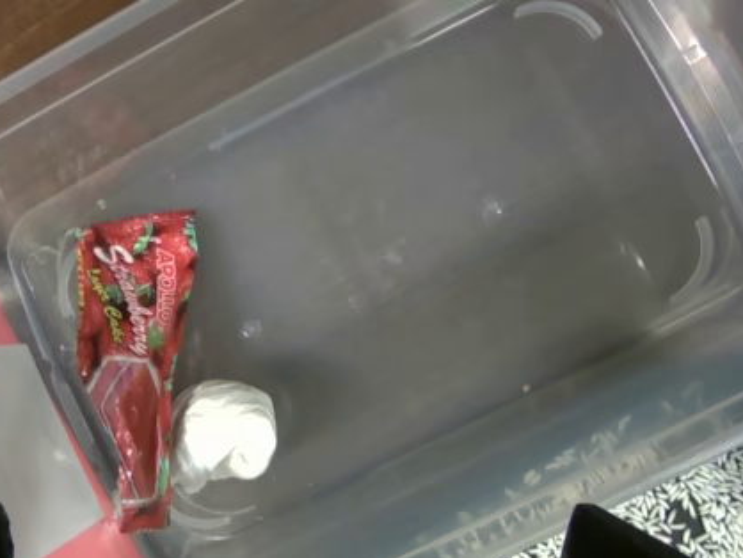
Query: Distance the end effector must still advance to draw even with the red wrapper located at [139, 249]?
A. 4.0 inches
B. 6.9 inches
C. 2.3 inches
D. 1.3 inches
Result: B.
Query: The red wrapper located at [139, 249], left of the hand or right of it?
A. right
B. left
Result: B.
